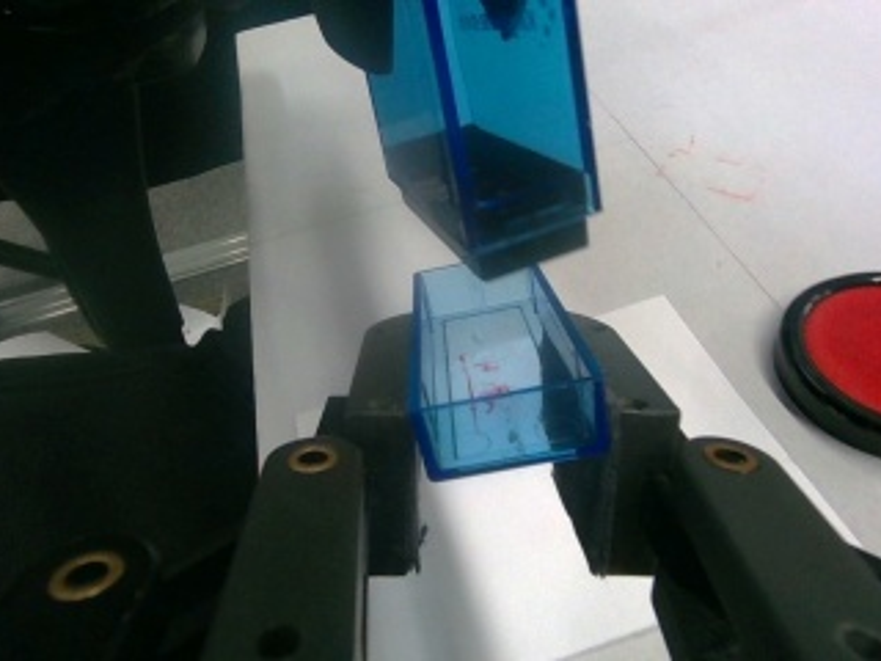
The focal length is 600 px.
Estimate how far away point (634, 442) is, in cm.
7.4
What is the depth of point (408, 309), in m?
0.248
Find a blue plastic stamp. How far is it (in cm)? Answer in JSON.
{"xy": [507, 406], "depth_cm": 7.6}
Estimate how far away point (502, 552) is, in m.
0.180
